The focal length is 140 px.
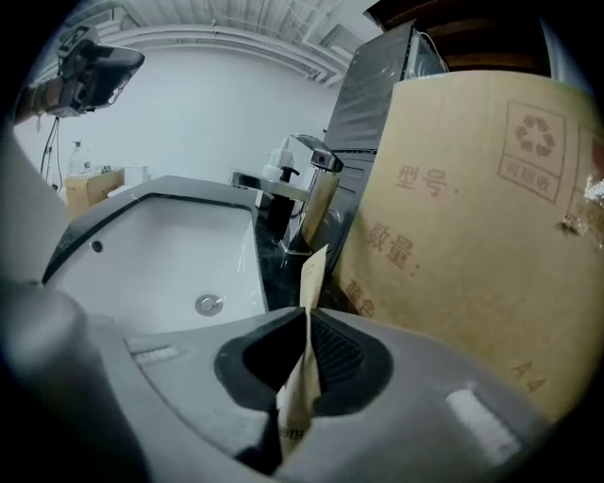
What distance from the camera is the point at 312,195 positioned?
0.691ft

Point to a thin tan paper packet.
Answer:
(309,282)

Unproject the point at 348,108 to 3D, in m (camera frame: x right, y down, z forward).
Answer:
(0.224, -0.674, 0.577)

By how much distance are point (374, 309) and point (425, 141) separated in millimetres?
199

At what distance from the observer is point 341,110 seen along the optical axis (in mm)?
634

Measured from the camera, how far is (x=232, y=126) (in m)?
1.638

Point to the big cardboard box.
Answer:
[472,218]

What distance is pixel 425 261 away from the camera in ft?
0.358

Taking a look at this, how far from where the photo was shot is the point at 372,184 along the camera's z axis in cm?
17.3

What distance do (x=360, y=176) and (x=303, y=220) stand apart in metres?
0.422

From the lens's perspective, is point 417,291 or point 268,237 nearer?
point 417,291

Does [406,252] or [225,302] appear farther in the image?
[225,302]

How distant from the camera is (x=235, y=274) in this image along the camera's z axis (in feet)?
0.631

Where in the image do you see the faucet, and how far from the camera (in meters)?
(316, 193), 0.210 meters

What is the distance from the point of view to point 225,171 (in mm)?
1916

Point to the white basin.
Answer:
(159,254)

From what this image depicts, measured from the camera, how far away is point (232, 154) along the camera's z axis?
1.833m

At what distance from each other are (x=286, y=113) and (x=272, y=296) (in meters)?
2.548

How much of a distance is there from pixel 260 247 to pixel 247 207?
0.211 meters

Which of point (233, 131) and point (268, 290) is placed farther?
point (233, 131)

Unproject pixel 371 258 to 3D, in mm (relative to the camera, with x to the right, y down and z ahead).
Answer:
(84, 27, 173)
